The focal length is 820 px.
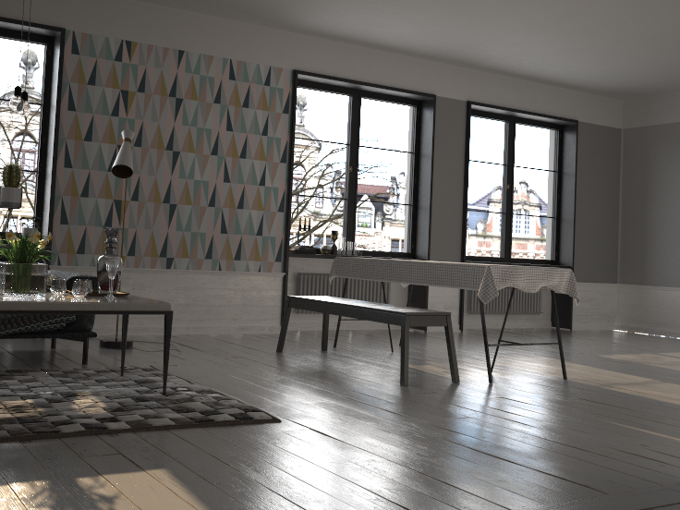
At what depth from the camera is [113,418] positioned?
3686 millimetres

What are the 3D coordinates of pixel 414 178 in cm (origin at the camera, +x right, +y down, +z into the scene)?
(83, -86, 920)

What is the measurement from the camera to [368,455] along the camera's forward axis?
133 inches

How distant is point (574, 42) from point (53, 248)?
531 cm

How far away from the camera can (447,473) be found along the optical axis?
3.17 meters

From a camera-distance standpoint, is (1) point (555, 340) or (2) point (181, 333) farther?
(1) point (555, 340)

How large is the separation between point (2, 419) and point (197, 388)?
1.24 m

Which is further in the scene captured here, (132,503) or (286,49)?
(286,49)

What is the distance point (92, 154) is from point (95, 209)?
476mm

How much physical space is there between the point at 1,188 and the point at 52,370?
230 centimetres

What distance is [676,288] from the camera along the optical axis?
33.1 ft

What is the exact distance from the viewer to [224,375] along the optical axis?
5252 mm

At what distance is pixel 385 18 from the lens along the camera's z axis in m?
7.44

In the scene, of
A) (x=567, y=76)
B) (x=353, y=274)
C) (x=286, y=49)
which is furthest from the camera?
(x=567, y=76)

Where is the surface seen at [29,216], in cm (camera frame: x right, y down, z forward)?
(-1400, -172, 3623)

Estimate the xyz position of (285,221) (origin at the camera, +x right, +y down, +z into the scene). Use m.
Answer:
(-0.54, -0.34, 8.07)

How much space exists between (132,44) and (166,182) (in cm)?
127

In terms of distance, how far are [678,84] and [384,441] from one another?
7711 millimetres

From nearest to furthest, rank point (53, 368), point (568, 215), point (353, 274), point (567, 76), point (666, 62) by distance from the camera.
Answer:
point (53, 368) < point (353, 274) < point (666, 62) < point (567, 76) < point (568, 215)

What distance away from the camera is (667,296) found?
10.2m

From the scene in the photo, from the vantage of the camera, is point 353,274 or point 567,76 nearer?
point 353,274

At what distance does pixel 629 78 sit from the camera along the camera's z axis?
9.51m

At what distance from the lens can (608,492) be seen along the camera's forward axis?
3038mm
